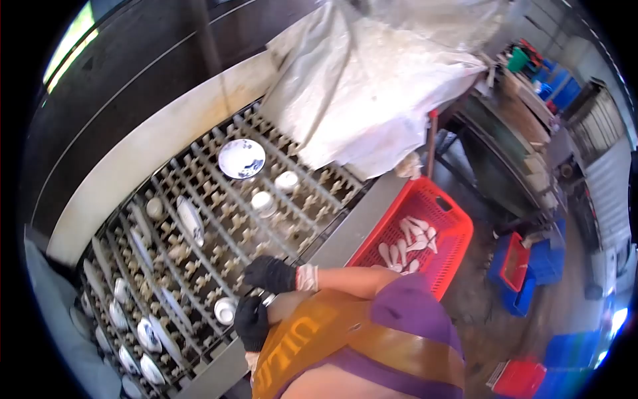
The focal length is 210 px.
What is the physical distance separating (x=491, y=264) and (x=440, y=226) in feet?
4.34

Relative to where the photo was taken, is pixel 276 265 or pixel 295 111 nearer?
pixel 276 265

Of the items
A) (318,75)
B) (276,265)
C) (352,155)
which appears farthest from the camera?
(318,75)

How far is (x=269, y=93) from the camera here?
2.379 feet

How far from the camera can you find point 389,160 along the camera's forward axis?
613 millimetres

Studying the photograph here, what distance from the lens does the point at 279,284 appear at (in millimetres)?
416

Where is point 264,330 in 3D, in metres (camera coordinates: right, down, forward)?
(-0.151, 0.288, 0.357)

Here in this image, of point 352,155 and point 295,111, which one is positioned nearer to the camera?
point 352,155

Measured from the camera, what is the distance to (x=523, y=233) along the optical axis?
1.50 metres

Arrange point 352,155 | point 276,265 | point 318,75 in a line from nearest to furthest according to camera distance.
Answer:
point 276,265 < point 352,155 < point 318,75

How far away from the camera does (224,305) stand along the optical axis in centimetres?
41.1

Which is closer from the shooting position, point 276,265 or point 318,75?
point 276,265

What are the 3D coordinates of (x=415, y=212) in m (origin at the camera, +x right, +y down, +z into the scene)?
(0.376, 0.068, 0.885)

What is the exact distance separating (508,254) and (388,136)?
6.290ft

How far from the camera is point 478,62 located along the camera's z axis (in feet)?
1.46

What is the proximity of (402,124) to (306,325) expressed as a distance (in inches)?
19.76

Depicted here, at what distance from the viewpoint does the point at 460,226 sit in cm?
76.7

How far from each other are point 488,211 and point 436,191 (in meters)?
1.56

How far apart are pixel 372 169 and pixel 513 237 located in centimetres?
197.2

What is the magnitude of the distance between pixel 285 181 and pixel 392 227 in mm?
512

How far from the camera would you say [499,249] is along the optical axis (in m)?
1.52

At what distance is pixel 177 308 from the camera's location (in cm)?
33.5

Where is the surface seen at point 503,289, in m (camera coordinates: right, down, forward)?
(1.659, 0.897, 1.323)
